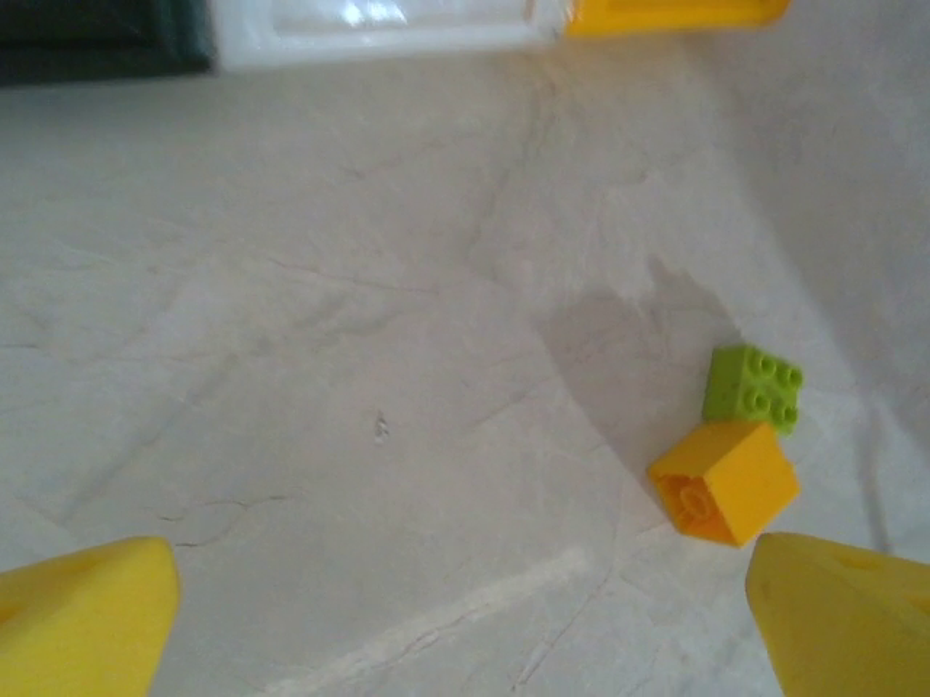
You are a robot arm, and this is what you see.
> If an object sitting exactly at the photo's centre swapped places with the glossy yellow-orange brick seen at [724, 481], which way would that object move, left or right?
Right.
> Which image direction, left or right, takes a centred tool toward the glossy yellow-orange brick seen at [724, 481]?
Right.
